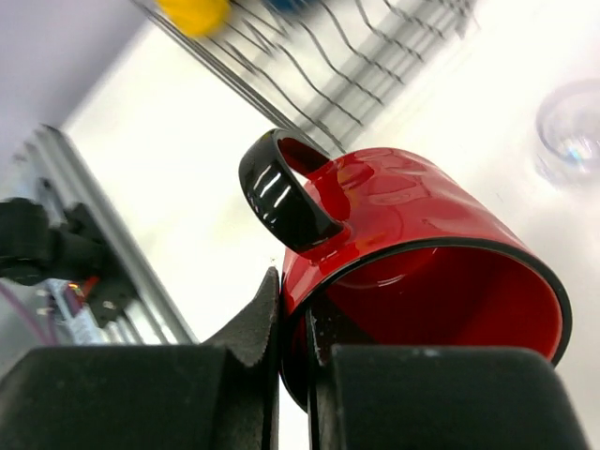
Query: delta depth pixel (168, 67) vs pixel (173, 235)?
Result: 8.5 centimetres
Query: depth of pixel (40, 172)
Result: 62.2 centimetres
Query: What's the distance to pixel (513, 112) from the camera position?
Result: 34.5 centimetres
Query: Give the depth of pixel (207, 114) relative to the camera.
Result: 49.8 centimetres
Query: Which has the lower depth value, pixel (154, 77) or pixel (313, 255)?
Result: Pixel (313, 255)
